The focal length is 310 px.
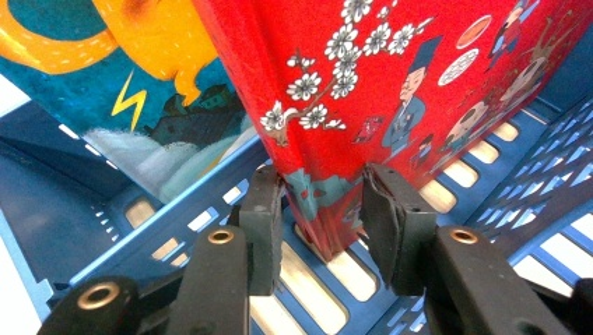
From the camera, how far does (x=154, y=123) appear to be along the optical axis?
14.3 centimetres

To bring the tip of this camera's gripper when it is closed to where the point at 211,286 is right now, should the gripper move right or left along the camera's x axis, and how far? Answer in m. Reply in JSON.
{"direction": "left", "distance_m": 0.022}

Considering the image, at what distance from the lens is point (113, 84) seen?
119 millimetres

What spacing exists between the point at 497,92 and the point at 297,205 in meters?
0.12

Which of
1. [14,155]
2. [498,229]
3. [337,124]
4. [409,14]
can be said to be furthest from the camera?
[14,155]

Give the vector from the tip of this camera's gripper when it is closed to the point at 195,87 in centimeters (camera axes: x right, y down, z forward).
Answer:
(-5.7, -4.5, 3.3)

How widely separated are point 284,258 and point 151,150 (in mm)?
93

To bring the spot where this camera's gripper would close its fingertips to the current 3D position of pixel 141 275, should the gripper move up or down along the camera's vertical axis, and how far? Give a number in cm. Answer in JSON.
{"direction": "down", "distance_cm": 2.9}

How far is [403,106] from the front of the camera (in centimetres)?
8.5

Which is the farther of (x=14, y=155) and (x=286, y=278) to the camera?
(x=286, y=278)

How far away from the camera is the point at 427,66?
0.08 meters

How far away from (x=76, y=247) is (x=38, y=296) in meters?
0.05

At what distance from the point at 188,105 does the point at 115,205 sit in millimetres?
96

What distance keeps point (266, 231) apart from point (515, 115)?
0.21 metres

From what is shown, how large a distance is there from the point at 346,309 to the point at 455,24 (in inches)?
5.63

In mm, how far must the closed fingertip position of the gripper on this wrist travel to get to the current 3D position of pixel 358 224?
52

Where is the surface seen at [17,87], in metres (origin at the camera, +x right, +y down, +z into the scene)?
(-0.094, -0.027, 0.102)

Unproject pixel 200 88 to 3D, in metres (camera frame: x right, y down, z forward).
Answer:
(-0.047, -0.038, 0.148)

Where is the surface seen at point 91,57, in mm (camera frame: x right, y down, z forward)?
(-73, -39, 108)

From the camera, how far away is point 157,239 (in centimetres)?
9.3

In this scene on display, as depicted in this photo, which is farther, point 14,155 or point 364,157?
point 14,155

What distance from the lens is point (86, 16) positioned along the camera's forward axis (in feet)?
0.33

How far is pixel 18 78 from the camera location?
0.10 metres

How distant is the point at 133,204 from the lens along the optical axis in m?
0.20

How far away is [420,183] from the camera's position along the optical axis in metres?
0.17

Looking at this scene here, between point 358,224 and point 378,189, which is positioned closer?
point 378,189

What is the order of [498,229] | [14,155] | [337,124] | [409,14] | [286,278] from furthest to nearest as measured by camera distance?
1. [286,278]
2. [14,155]
3. [498,229]
4. [337,124]
5. [409,14]
